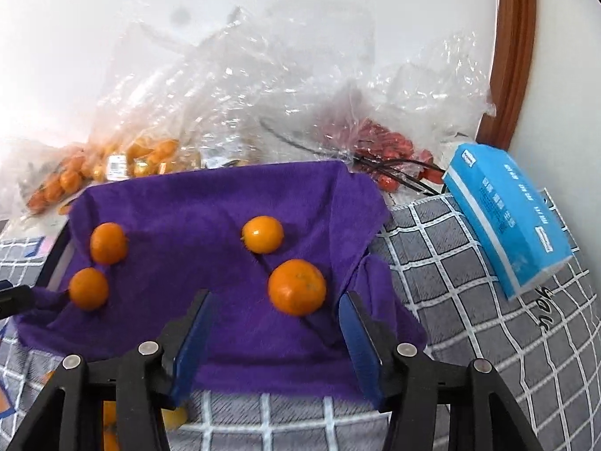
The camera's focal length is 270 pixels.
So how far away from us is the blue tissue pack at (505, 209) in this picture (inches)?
6.9 inches
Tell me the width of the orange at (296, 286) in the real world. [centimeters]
4.2 centimeters
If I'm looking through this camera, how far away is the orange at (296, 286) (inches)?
7.3 inches
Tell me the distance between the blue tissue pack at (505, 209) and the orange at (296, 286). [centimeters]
19.4 centimeters
